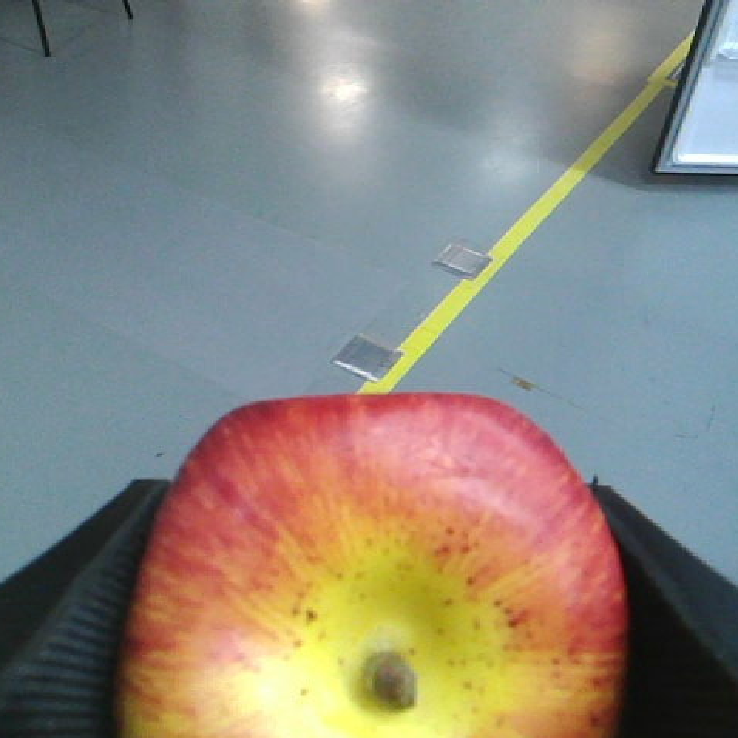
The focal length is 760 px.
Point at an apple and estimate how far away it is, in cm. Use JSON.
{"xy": [371, 567], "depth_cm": 10.1}
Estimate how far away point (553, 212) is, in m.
2.175
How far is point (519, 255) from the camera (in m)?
2.004
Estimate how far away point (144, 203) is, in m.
2.093
